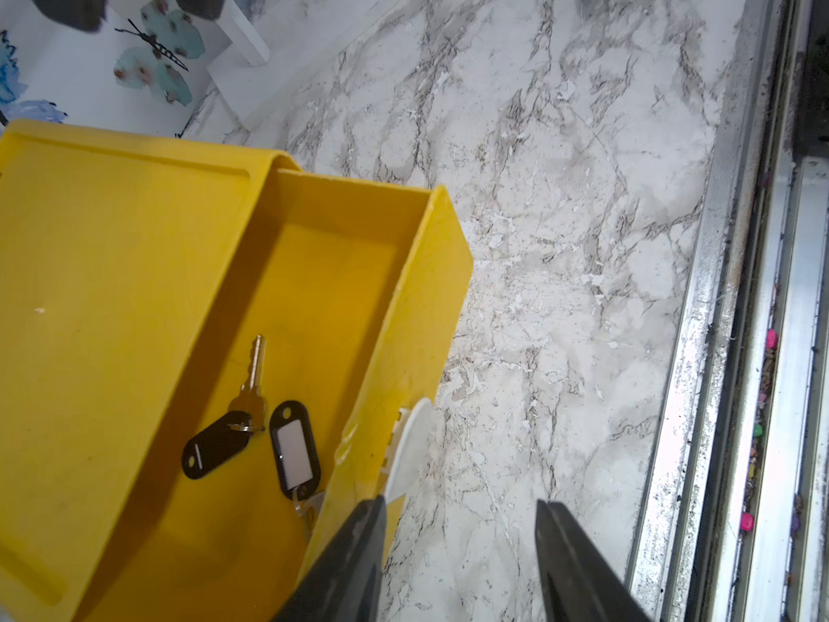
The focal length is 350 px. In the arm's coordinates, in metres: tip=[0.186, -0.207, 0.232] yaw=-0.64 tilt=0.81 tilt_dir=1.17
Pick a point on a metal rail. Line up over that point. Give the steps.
Metal rail: pixel (719, 323)
Going straight down, the gripper lands at: (519, 462)
Offset right in the image: about 0.176 m
Offset up in the image: about 0.106 m
Image right, in the arm's axes = (cos(yaw), sin(yaw)) = (cos(-0.64), sin(-0.64)) = (0.802, -0.597)
Image up, in the arm's axes = (-sin(yaw), cos(yaw)) = (0.597, 0.802)
Move = offset right * image right + offset up * image up = 0.176 * (0.802, -0.597) + 0.106 * (0.597, 0.802) = (0.204, -0.020) m
Goal = tip + move = (0.186, -0.207) + (0.204, -0.020) = (0.390, -0.227) m
Distance to move = sqrt(0.204^2 + (-0.020)^2) = 0.205 m
Lined up before the move (within 0.02 m)? 0.205 >= 0.02, so no
